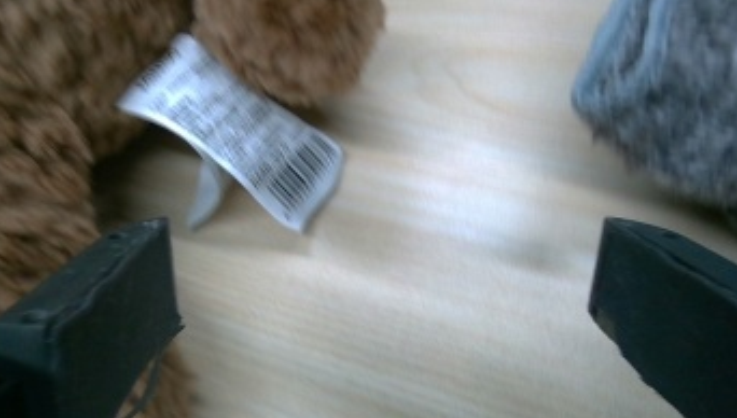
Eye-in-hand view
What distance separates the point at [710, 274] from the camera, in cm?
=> 7.0
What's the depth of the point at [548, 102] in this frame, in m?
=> 0.169
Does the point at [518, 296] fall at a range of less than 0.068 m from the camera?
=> No.
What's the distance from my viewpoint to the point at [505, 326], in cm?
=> 13.3
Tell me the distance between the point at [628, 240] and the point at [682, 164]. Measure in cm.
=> 4.6
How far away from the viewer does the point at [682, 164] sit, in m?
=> 0.116
